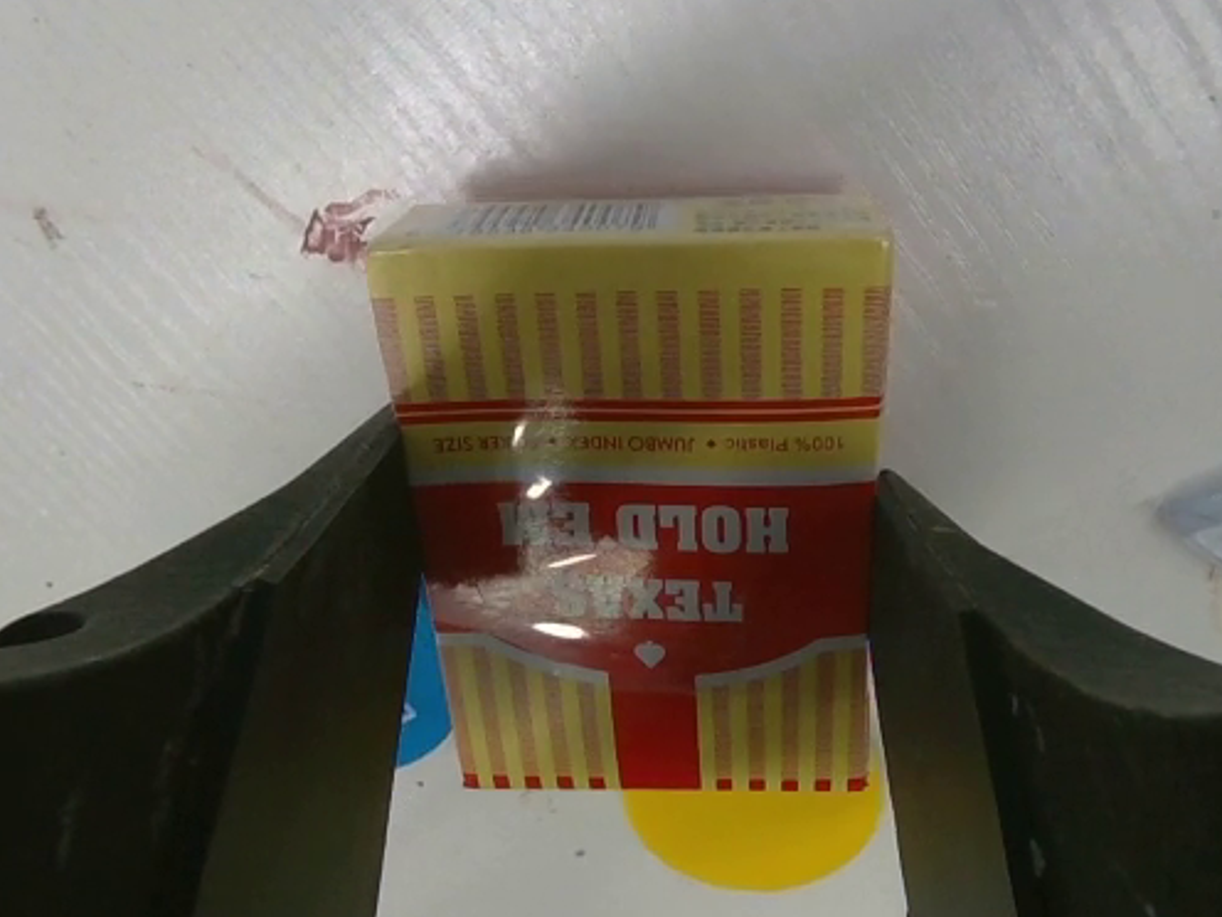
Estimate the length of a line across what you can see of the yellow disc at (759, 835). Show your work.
Actual size ≈ 4.5 cm
Opposite edges: (647, 845), (876, 826)
Apparent size = √((876 − 647)² + (845 − 826)²) = 230 px
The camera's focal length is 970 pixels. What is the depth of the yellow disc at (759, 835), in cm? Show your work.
Distance = focal length × actual size ÷ apparent size = 970 × 4.5 ÷ 230 = 19.0 cm
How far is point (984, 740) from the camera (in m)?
0.083
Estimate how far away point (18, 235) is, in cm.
15.4
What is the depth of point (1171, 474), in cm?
15.8
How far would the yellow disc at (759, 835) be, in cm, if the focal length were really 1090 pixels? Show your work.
Distance = focal length × actual size ÷ apparent size = 1090 × 4.5 ÷ 230 = 21.3 cm
